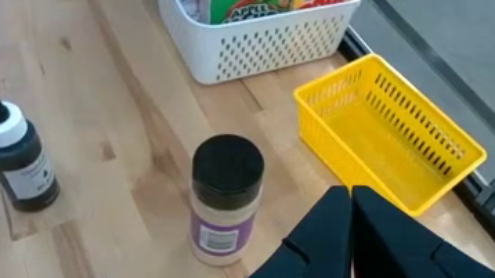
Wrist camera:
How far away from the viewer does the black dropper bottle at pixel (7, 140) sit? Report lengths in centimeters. 28.0 centimeters
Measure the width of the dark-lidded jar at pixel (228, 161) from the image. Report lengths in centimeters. 4.2 centimeters
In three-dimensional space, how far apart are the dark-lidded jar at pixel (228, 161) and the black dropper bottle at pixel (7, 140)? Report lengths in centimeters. 13.9 centimeters
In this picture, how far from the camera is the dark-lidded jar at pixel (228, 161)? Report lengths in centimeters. 28.1 centimeters
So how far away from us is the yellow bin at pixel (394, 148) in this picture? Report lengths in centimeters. 45.5 centimeters
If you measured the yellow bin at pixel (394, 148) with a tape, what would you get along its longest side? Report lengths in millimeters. 161 millimeters
